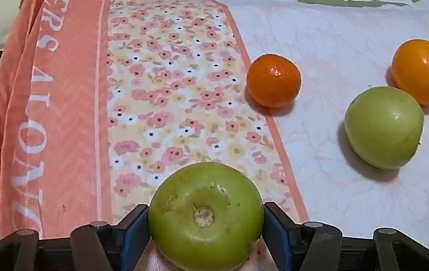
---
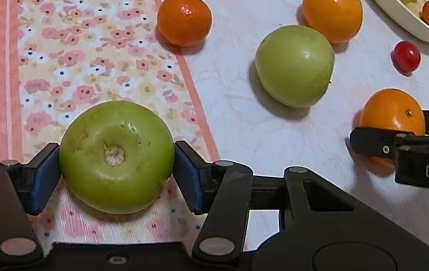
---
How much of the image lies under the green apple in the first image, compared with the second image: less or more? less
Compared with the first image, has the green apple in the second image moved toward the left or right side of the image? left
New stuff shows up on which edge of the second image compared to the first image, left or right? right
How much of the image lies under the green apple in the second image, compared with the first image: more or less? more
